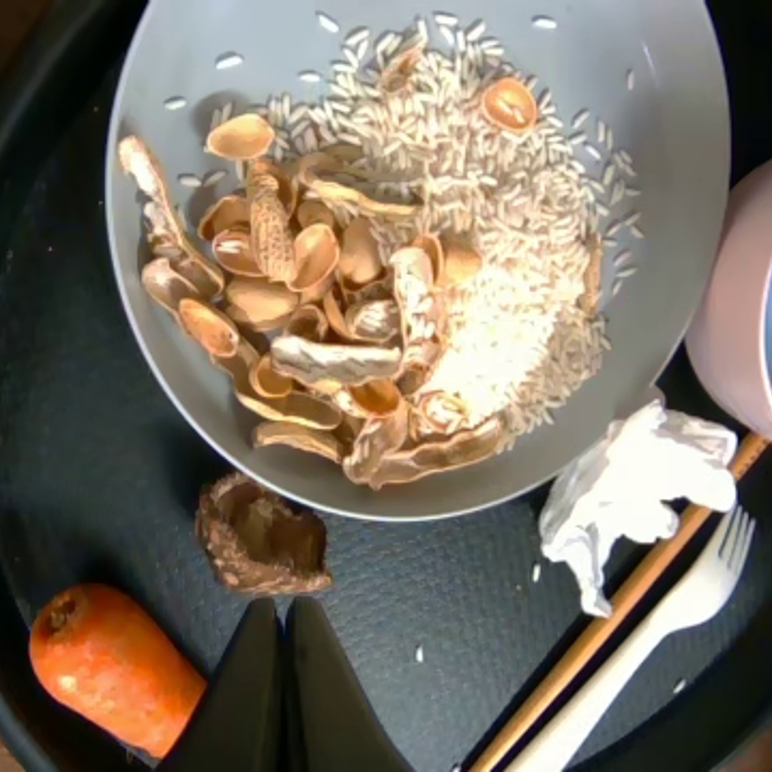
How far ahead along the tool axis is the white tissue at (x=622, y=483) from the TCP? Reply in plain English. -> Approximately 11 cm.
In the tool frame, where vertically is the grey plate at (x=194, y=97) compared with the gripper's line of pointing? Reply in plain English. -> About 6 cm up.
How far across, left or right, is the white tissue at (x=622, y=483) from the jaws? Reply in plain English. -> 10 cm to the right.
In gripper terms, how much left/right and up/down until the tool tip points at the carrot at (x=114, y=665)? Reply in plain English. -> Adjust 5 cm to the left and 8 cm down.
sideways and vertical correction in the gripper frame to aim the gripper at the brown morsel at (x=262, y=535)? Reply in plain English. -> Aligning the claw with the brown morsel at (x=262, y=535) in the gripper's own frame takes 1 cm to the left and 6 cm down.
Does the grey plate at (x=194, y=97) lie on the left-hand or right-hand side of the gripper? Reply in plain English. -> Left, as far as I can tell.
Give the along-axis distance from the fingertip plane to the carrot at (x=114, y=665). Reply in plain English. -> Around 6 cm to go.
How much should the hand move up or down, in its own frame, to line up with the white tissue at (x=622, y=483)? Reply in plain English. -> In the end effector's frame, the vertical correction needed to align with the white tissue at (x=622, y=483) is 5 cm down.
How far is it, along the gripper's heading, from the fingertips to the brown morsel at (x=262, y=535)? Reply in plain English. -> 10 cm or so.
